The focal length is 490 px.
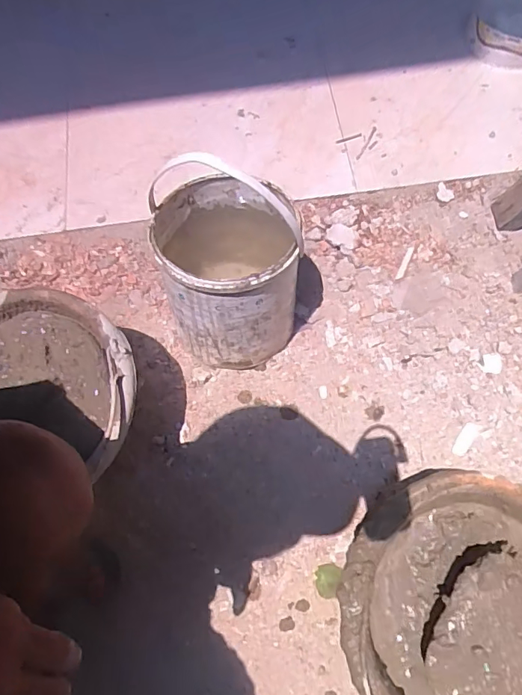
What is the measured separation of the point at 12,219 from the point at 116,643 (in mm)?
658

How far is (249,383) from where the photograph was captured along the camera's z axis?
2.232ft

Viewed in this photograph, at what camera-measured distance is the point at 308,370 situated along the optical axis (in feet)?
2.274

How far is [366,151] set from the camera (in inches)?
33.16

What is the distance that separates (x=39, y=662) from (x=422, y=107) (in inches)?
36.59

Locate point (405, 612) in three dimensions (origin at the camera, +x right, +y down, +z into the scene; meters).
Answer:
(0.139, 0.254, 0.469)

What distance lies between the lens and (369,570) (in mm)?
442

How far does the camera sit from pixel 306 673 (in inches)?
21.74

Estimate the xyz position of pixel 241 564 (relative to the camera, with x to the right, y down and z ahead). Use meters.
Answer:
(-0.024, 0.264, 0.594)

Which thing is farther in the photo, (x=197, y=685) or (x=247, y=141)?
(x=247, y=141)

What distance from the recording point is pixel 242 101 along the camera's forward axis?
85.2cm

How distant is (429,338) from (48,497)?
1.845 ft

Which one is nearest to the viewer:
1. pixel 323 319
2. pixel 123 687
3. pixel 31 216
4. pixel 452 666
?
pixel 452 666

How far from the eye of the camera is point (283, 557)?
0.592m

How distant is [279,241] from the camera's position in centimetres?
67.9

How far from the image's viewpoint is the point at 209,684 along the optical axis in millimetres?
552

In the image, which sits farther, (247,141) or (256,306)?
(247,141)

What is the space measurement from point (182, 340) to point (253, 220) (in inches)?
7.65

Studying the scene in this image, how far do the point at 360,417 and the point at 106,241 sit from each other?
489 mm

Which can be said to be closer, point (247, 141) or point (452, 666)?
point (452, 666)

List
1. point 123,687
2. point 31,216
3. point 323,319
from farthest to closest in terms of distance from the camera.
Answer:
point 31,216
point 323,319
point 123,687

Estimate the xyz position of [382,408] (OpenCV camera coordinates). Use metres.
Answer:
(0.163, 0.082, 0.658)

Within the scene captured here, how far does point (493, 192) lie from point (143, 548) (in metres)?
0.753
